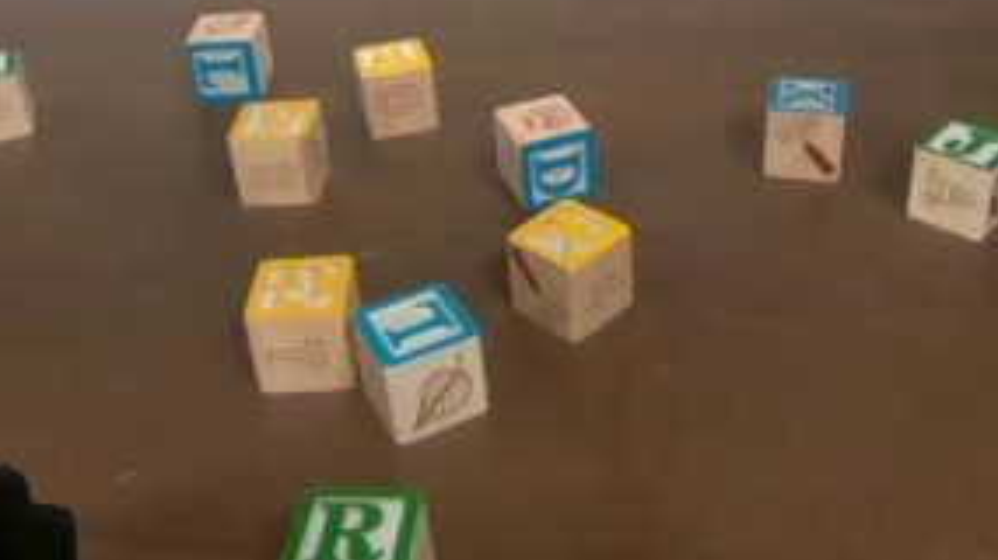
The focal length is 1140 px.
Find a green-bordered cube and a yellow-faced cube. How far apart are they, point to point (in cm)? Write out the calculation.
Green-bordered cube: at (358, 544), depth ≈ 26.6 cm
Yellow-faced cube: at (569, 250), depth ≈ 36.8 cm
Offset across the image ≈ 7.4 cm
Depth offset = 36.8 - 26.6 = 10.2 cm
Distance = √(offset across the image² + depth offset²) = √(7.4² + 10.2²) = 12.6 cm
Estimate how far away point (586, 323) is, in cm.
37.5
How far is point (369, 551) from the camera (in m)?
0.265
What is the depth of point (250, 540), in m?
0.307
